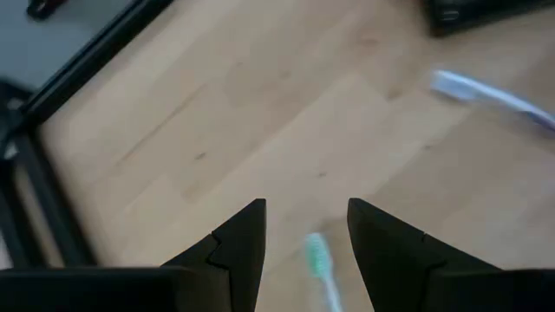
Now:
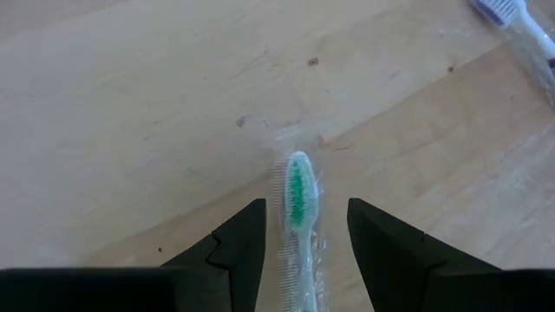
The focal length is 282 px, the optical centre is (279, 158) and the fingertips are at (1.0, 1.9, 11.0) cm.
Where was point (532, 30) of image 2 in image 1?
[493, 96]
